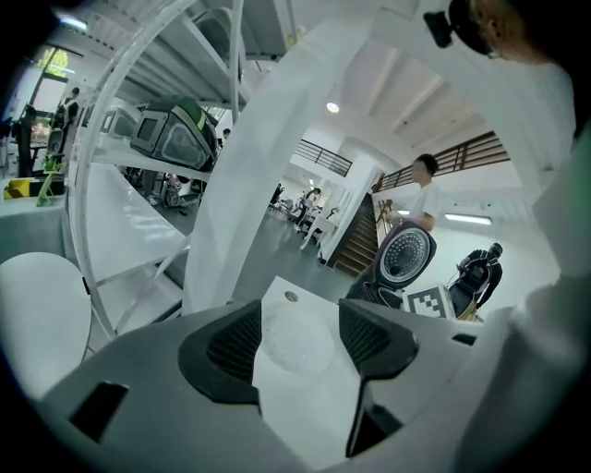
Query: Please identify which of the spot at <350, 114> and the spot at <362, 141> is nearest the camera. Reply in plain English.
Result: The spot at <350, 114>, by the look of it.
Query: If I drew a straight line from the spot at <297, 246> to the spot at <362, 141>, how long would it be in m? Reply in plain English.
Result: Looks like 5.56 metres.
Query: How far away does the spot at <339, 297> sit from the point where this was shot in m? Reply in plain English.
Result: The spot at <339, 297> sits about 1.80 metres away.
